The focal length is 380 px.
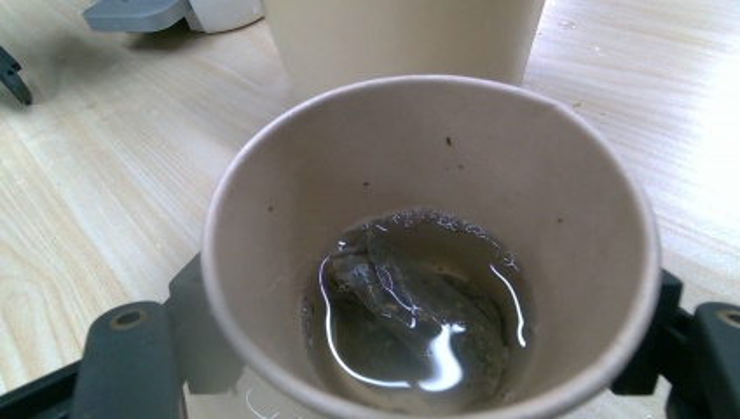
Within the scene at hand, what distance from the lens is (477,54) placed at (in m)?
0.161

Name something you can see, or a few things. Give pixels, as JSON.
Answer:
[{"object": "soaked tea bag", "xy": [411, 306]}, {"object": "tan paper cup", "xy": [428, 254]}]

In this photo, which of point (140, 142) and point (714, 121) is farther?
point (140, 142)

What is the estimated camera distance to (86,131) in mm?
228

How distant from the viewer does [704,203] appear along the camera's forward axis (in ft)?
0.509

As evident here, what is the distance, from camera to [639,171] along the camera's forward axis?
0.552 ft

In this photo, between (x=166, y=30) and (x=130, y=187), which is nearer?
(x=130, y=187)

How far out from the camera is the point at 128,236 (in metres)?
0.172

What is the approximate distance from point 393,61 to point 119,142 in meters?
0.167

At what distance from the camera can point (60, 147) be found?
0.220 metres

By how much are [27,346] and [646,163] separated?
0.880 feet

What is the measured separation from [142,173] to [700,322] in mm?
224

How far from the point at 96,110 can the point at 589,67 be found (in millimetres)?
305

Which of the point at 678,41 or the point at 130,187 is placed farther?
the point at 678,41

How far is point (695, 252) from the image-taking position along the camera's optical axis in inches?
5.57

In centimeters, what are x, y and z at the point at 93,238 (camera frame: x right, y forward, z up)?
(-12.7, 17.4, -1.4)

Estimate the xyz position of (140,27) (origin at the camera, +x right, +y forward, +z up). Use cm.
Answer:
(-15.4, 25.3, 12.2)

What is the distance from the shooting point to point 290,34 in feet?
0.565
